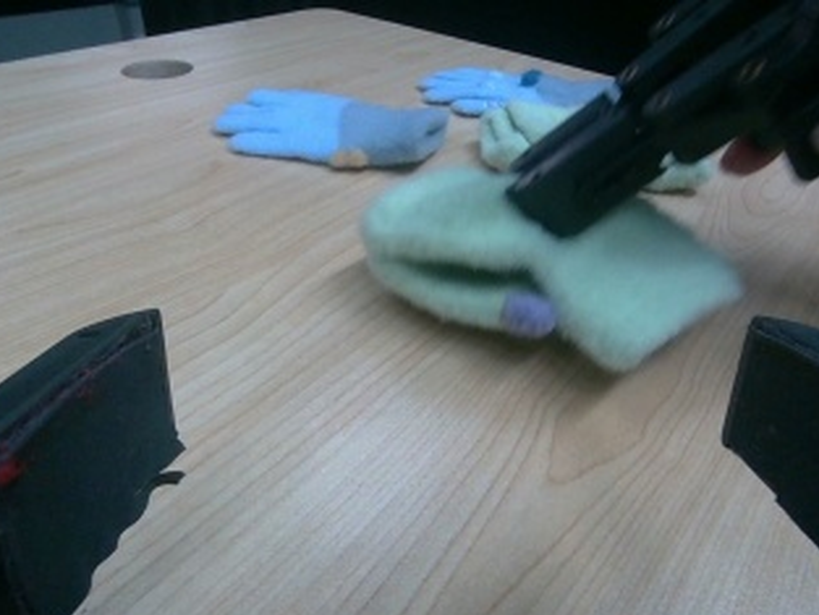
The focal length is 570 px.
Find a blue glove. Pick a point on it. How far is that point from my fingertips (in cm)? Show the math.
Where the fingertips would meet: pixel (443, 352), depth ≈ 11.4 cm
Blue glove: pixel (315, 126), depth ≈ 31.1 cm
Forward = object depth − fingertip depth = 31.1 − 11.4 = 19.7 cm
Right of the fingertips ≈ -5.3 cm
Down from the fingertips ≈ -11.0 cm
Distance = √(forward² + right² + down²) = √(19.7² + (-5.3)² + (-11.0)²) = 23.2 cm
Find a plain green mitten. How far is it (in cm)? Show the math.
Location: (613, 286)
Edge pixels: (374, 207), (707, 310)
Apparent size = √((707 − 374)² + (310 − 207)²) = 349 px
Actual size ≈ 10.7 cm
Depth = focal length × actual size ÷ apparent size = 570 × 10.7 ÷ 349 = 17.5 cm
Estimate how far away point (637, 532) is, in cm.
14.0
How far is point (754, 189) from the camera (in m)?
0.302
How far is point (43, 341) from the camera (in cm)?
18.3
